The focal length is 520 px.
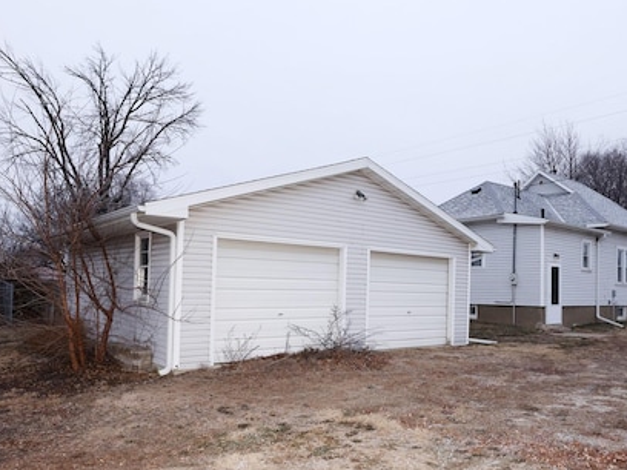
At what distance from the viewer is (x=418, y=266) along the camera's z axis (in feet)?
38.9

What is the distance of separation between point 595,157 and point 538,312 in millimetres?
26225

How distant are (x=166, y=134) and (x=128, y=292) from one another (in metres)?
16.5

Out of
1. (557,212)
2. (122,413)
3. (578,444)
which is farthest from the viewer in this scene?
(557,212)

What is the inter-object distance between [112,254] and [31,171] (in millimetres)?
2876

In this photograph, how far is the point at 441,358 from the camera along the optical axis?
10197 millimetres

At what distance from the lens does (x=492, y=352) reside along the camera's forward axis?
36.9 feet

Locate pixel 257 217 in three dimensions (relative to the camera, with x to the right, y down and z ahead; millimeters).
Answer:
(-977, -295, 9412)

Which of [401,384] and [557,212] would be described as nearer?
[401,384]

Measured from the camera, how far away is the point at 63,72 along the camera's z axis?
24.2 metres

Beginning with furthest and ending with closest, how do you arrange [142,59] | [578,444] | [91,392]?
1. [142,59]
2. [91,392]
3. [578,444]

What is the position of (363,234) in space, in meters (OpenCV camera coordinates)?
(1.05, 0.00, 10.77)

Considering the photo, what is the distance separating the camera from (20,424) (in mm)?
5895

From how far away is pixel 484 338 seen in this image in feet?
45.4

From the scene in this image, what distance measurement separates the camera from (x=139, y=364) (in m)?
8.86

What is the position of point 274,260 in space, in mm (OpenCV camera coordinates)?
(-706, 486, 9705)

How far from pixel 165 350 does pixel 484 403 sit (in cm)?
512

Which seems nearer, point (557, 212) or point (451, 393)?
point (451, 393)

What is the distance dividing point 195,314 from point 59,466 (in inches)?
169

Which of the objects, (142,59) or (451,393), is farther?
(142,59)

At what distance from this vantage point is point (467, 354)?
10888mm

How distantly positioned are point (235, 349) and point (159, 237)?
7.65 feet

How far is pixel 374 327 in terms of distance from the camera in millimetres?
10958
